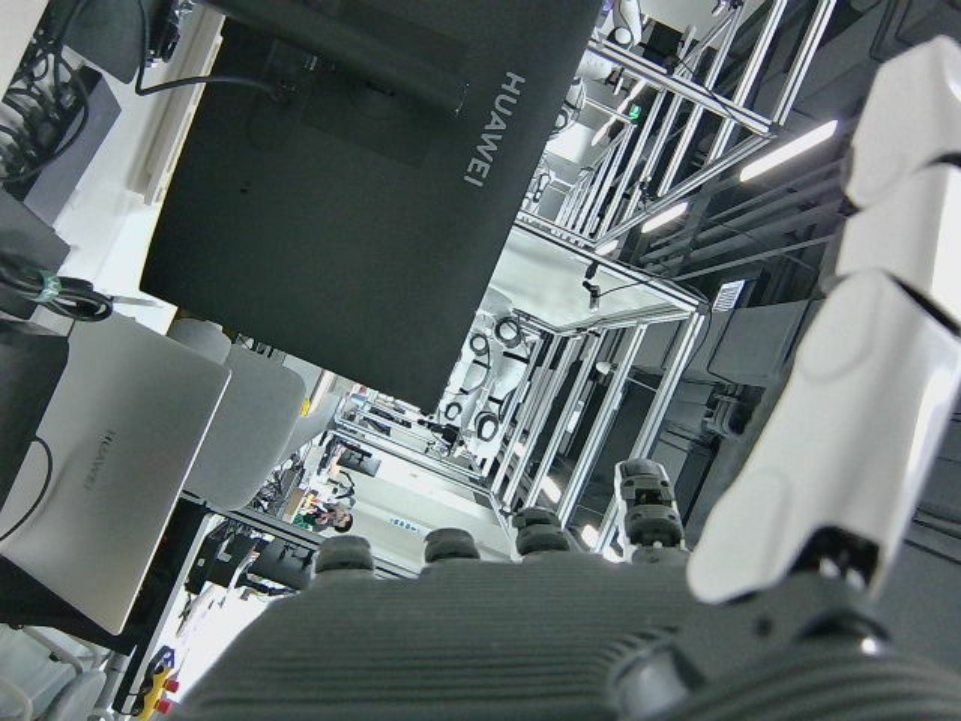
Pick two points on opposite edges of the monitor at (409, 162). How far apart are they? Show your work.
Actual size ~ 29.9 cm
Opposite edges: (223, 85), (518, 207)
Size in pixels = sqrt((518 - 223)**2 + (207 - 85)**2) = 319 px
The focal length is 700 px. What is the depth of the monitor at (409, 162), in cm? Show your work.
Depth = focal length * actual size / size in pixels = 700 * 29.9 / 319 = 65.6 cm
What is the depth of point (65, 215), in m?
0.685
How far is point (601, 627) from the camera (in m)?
0.088
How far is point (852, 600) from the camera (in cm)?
7.4
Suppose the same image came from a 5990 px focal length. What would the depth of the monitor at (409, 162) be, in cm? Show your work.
Depth = focal length * actual size / size in pixels = 5990 * 29.9 / 319 = 561.4 cm
